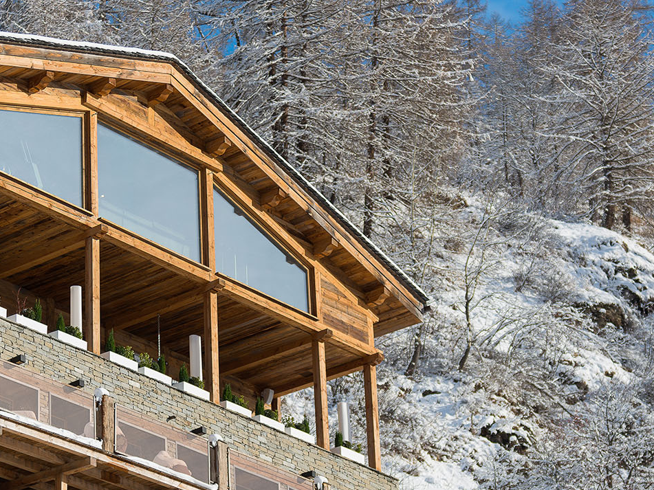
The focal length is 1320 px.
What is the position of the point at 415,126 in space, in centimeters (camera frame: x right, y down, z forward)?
(289, -389, 4372)

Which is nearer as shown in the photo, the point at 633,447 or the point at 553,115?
the point at 633,447

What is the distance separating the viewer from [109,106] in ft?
77.7

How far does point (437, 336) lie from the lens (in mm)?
41187

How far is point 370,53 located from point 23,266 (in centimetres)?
2249

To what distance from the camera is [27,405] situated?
1694cm

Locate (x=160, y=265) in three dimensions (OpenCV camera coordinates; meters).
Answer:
(-3.01, 0.37, 23.82)

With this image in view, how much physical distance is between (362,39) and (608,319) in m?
12.8

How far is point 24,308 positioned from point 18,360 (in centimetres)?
629

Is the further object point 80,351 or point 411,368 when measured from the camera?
point 411,368

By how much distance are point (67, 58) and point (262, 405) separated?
25.5ft

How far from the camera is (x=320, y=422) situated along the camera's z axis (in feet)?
85.7

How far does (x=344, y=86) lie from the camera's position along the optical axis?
43.4 metres

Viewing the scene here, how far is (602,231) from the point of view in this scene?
50.2 m

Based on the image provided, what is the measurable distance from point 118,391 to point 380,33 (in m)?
25.5

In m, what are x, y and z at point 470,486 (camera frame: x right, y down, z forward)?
(3.69, 6.20, 33.73)

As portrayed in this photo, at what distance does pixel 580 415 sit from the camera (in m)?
32.5

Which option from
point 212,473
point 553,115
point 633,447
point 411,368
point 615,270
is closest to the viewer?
point 212,473

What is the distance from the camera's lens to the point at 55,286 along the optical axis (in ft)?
81.5

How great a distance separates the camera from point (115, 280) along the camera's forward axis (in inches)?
969

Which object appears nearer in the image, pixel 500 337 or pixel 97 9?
pixel 500 337

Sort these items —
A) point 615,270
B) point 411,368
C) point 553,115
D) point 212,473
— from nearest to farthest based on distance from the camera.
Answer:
point 212,473 < point 411,368 < point 615,270 < point 553,115

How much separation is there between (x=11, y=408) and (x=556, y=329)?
28177 mm
